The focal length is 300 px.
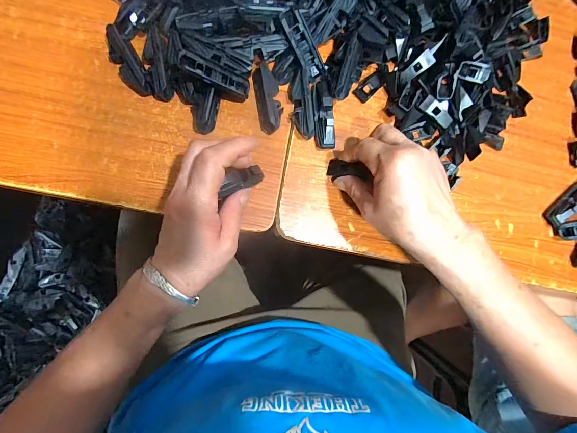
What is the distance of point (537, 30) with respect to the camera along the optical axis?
1.339ft

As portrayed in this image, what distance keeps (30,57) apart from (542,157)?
597mm

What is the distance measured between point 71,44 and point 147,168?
15.2 centimetres

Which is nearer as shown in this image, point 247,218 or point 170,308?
point 170,308

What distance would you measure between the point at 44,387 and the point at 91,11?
363mm

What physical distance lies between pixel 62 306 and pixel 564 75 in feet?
3.125

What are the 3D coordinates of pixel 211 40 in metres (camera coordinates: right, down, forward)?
(-0.079, -0.179, 0.309)

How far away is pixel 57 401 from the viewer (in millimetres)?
216

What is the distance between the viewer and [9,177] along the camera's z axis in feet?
0.923

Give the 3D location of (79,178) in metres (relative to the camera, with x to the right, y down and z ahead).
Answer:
(-0.208, -0.038, 0.293)

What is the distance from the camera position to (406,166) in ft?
0.839

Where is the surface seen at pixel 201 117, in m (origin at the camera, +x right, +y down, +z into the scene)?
(-0.088, -0.100, 0.304)

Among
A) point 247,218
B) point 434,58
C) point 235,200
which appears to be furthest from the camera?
point 434,58

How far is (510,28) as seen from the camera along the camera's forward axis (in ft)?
1.329

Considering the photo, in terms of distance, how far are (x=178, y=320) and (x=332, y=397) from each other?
0.223m

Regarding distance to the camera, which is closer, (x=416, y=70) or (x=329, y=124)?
(x=329, y=124)

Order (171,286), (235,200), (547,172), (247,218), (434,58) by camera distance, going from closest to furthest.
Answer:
1. (171,286)
2. (235,200)
3. (247,218)
4. (434,58)
5. (547,172)

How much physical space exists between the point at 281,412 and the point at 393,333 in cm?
30.6

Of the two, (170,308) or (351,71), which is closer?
(170,308)

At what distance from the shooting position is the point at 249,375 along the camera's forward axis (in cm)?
28.1

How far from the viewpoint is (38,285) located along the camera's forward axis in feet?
2.045

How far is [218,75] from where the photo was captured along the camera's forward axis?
30.6cm

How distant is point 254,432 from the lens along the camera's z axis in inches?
7.88
